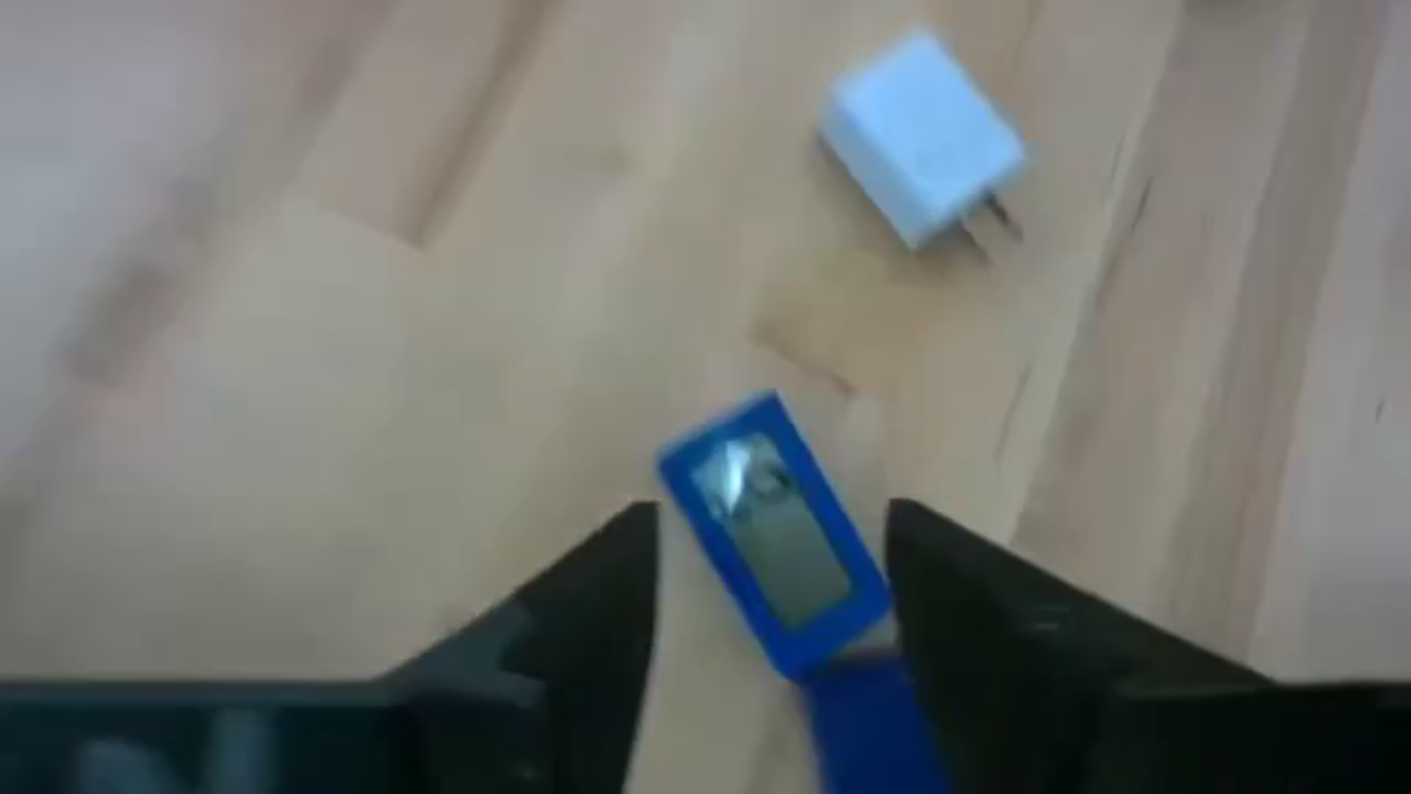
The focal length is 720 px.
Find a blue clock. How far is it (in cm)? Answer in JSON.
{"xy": [741, 473], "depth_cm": 17.8}
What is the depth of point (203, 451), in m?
0.172
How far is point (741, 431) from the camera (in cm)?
18.0
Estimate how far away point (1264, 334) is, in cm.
22.0
